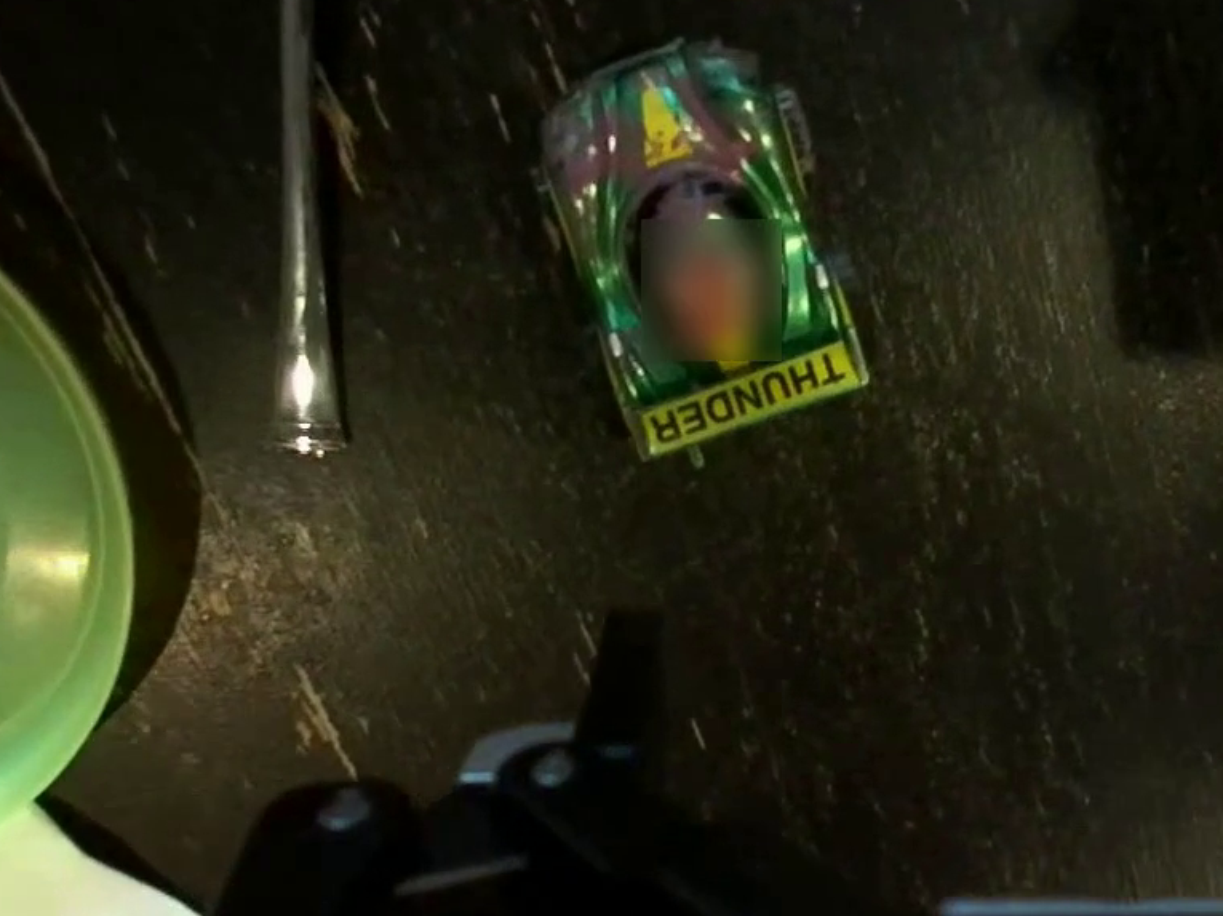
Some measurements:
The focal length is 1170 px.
1. open gripper how much for the toy car @ (x=673, y=138) in centimeters? Return JSON.
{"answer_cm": 5.0}
2. The metal handle @ (x=304, y=390) vs the toy car @ (x=673, y=138), which is nearer the lens? Return JSON.
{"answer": "toy car"}
3. What does the toy car @ (x=673, y=138) measure lengthwise in centimeters? Return JSON.
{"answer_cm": 8.0}
